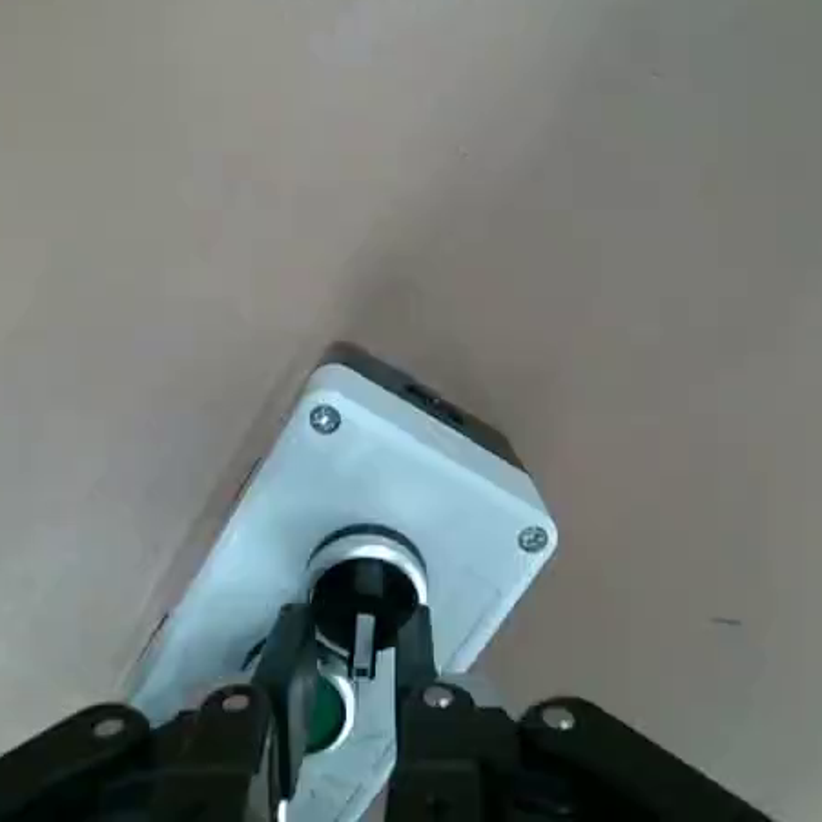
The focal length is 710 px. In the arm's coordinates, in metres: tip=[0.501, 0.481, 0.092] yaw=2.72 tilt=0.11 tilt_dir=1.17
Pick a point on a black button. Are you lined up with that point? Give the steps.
Black button: pixel (356, 569)
Where the gripper would land: (361, 634)
Offset right in the picture ≈ -0.002 m
Offset up in the picture ≈ 0.013 m
Picture right, in the arm's axes = (cos(yaw), sin(yaw)) = (cos(2.72), sin(2.72)) = (-0.912, 0.409)
Picture up, in the arm's axes = (-sin(yaw), cos(yaw)) = (-0.409, -0.912)
Move = offset right · picture right + offset up · picture up = -0.002 · (-0.912, 0.409) + 0.013 · (-0.409, -0.912) = (-0.003, -0.013) m
New position = tip + move = (0.501, 0.481) + (-0.003, -0.013) = (0.498, 0.468) m
Length of the move = √((-0.003)² + (-0.013)²) = 0.013 m
Lined up (within 0.02 m)? 0.013 < 0.02, so yes
